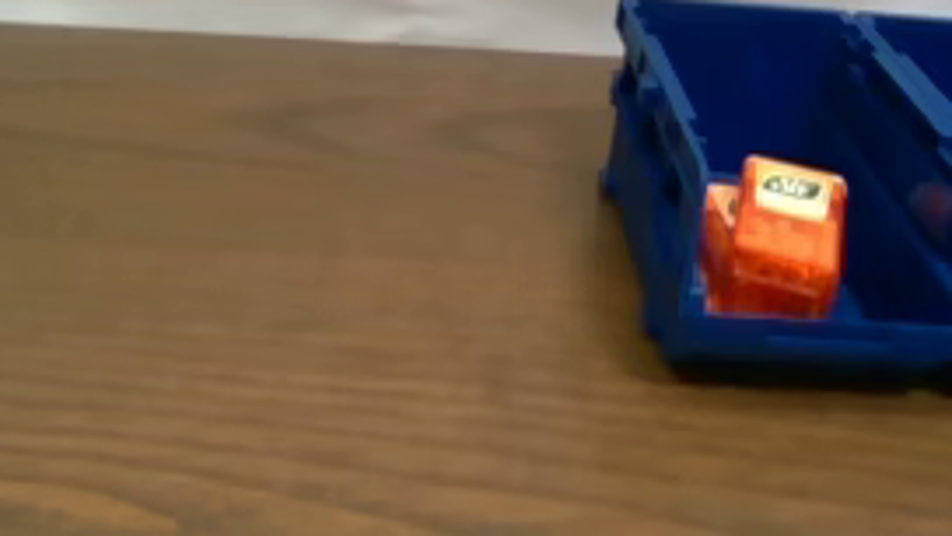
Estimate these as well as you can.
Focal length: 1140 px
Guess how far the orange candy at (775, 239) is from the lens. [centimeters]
Roughly 39.1 centimeters from the viewpoint.
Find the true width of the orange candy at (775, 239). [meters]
Probably around 0.047 meters.
